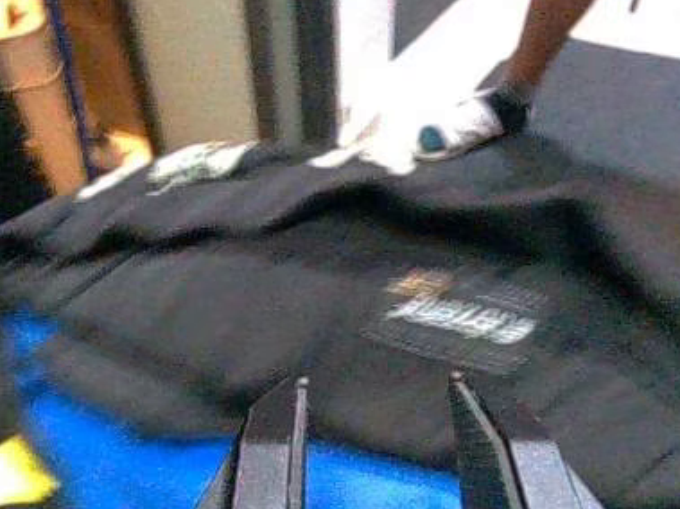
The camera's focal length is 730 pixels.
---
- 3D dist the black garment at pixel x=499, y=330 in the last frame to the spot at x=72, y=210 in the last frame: 7 in
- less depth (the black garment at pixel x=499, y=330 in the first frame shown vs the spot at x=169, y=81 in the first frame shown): the black garment at pixel x=499, y=330 in the first frame shown
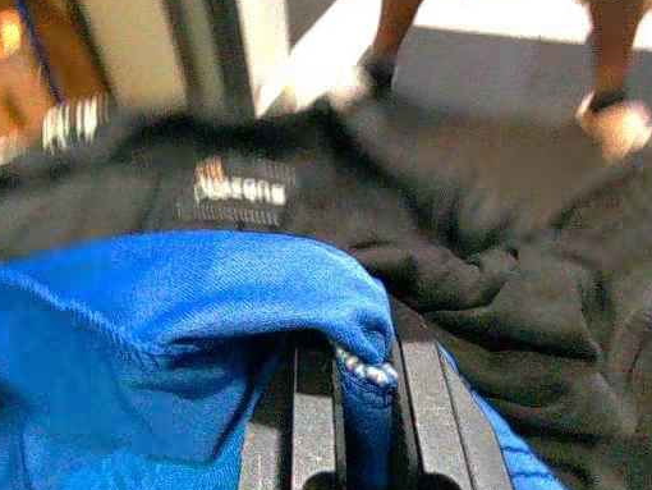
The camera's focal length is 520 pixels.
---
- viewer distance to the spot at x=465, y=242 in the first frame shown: 8 in
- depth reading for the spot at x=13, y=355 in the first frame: 9 in
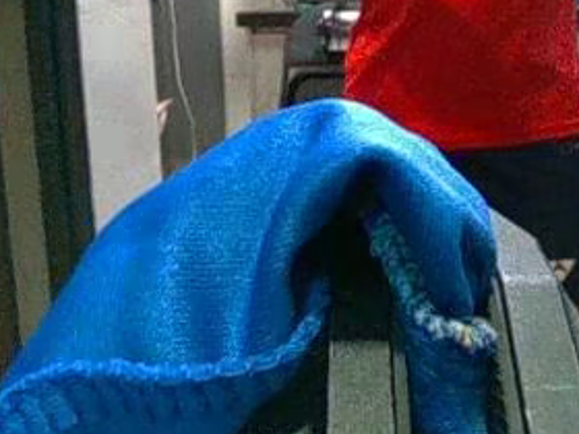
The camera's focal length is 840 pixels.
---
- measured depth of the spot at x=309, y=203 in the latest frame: 3 in
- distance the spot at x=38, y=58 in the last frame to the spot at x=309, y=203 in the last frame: 39 in
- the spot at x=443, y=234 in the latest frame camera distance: 3 in
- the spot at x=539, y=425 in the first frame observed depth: 4 in
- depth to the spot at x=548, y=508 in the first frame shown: 3 in
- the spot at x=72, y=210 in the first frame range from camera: 11 in
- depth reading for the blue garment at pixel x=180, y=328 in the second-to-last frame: 3 in
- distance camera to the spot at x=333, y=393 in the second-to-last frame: 3 in
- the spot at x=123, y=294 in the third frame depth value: 3 in
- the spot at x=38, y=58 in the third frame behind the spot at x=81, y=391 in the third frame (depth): 37 in
